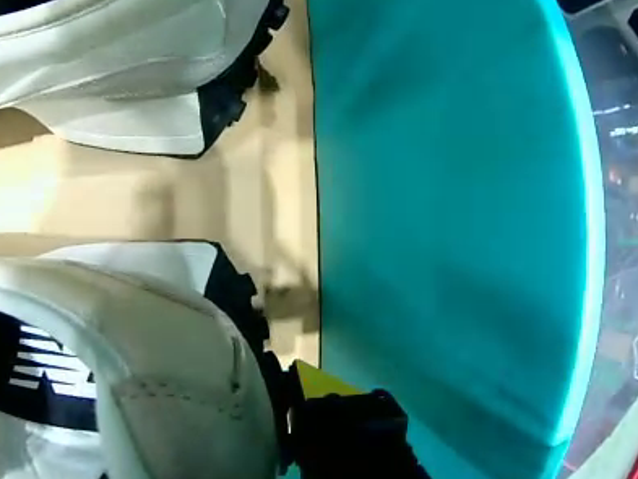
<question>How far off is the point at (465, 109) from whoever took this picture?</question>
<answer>0.074 metres</answer>
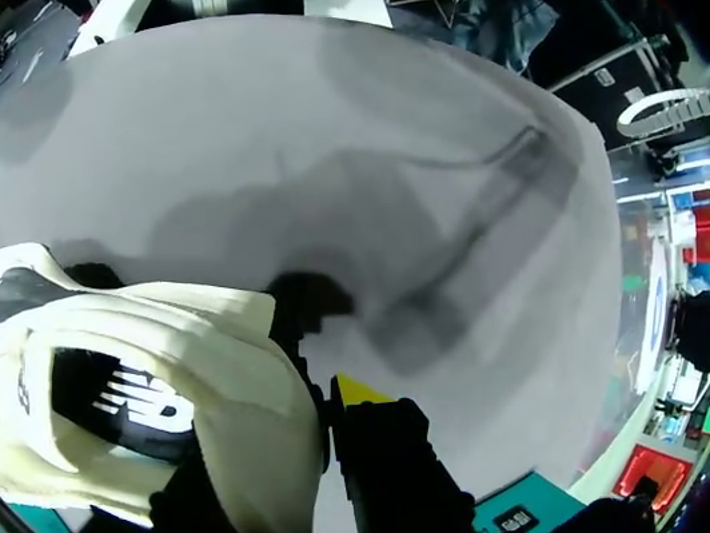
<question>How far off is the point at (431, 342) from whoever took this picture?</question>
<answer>0.240 metres</answer>
